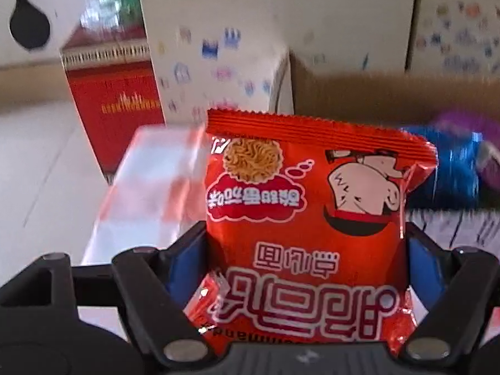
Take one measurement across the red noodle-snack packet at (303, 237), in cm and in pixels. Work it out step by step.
Physical size ≈ 6.6 cm
Opposite edges: (206, 227), (405, 249)
Apparent size = √((405 - 206)² + (249 - 227)²) = 200 px
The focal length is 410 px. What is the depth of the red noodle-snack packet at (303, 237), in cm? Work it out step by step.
Distance from the camera = focal length × physical size / apparent size = 410 × 6.6 / 200 = 13.5 cm
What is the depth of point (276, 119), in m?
0.15
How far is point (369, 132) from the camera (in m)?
0.15
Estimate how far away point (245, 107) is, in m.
0.44
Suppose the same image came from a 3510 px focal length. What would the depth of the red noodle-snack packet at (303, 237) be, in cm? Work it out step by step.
Distance from the camera = focal length × physical size / apparent size = 3510 × 6.6 / 200 = 115.8 cm
